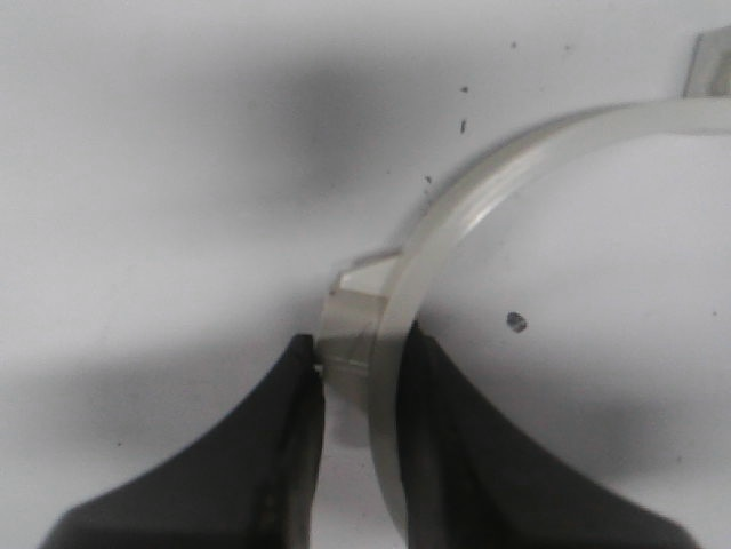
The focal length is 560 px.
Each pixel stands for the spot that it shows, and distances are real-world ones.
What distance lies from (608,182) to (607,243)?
14 mm

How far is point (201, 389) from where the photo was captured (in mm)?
132

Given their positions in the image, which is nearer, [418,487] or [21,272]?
[418,487]

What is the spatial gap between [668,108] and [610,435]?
0.076m

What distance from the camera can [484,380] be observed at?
0.433 feet

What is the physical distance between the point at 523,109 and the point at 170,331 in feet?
0.308

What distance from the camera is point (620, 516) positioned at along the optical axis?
6.3cm

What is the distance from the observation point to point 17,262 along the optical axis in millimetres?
127

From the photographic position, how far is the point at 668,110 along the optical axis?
118 mm

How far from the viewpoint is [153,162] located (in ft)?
0.406

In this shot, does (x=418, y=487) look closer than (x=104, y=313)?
Yes

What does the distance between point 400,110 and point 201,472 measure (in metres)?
0.083

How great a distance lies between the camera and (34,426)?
13.3cm

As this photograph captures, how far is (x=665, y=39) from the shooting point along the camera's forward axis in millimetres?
121

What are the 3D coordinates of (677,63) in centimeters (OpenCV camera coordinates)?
(6.7, -4.0, 12.2)

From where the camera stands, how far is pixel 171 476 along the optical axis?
0.069 m

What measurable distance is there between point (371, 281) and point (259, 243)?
27 mm

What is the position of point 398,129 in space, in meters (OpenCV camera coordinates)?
(0.007, -0.026, 0.123)

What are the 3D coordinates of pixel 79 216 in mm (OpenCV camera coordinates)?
(-64, -7, 125)

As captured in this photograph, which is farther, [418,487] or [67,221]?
[67,221]
